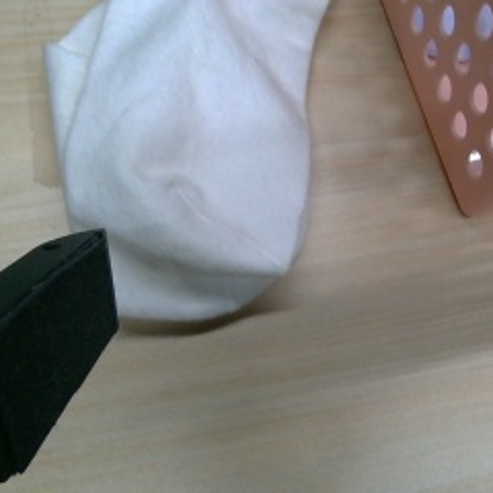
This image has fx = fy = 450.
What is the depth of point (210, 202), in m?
0.14
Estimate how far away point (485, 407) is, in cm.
15.0
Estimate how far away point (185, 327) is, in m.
0.15
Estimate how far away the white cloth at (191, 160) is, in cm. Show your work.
True size ≈ 8.3 cm
Opposite edges: (60, 160), (309, 160)
Size in the image = 309 - 60 = 249 px
Distance = focal length × true size / size in the image = 450 × 8.3 / 249 = 15.0 cm
